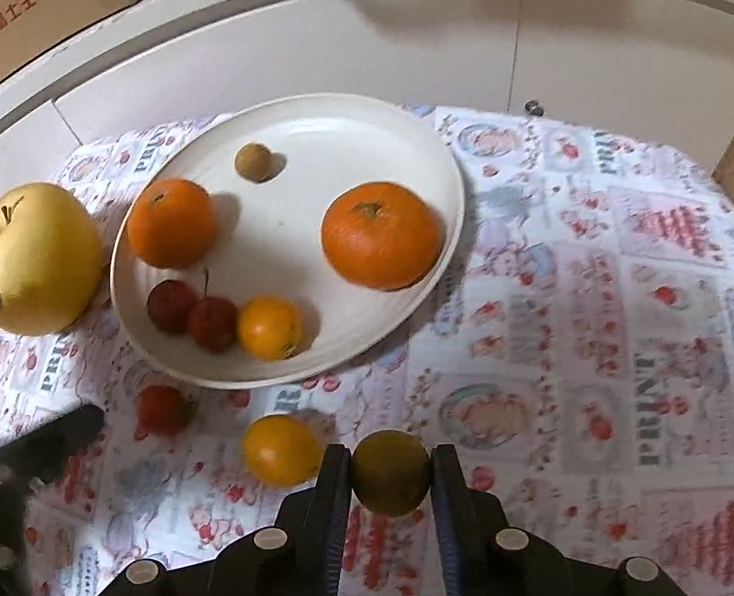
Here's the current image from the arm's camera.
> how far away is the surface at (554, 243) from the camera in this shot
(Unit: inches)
8.1 in
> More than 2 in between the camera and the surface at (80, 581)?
yes
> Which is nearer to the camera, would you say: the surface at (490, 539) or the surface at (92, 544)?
the surface at (490, 539)
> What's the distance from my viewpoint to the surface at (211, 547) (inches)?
6.2 in
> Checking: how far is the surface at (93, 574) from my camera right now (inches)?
6.0 in
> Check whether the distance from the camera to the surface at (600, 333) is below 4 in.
no
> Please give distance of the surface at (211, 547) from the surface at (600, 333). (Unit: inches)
8.0 in
